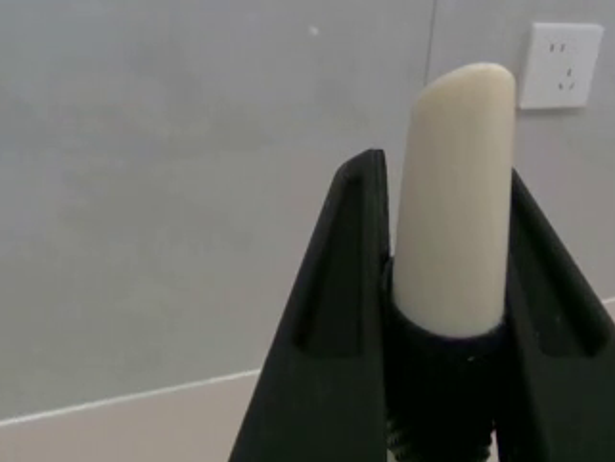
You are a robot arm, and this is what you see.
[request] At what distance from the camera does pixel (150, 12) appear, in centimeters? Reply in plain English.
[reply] About 41.9cm.
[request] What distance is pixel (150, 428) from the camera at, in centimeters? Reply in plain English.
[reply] Estimated at 55.2cm.
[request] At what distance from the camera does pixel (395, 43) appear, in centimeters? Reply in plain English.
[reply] 46.9cm or so.
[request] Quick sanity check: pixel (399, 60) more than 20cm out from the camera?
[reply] yes
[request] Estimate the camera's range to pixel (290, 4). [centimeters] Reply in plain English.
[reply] 43.8cm, roughly.
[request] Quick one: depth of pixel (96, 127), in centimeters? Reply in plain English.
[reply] About 44.7cm.
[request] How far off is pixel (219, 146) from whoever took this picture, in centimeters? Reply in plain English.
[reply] That's 47.7cm.
